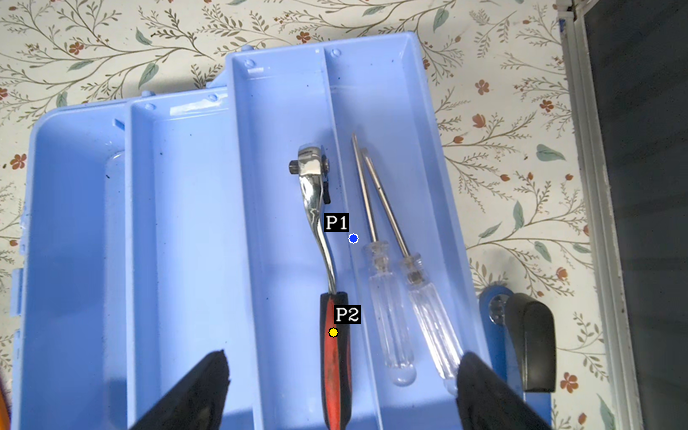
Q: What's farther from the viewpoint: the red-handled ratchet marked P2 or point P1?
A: point P1
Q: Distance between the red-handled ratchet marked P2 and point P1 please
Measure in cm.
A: 5.0
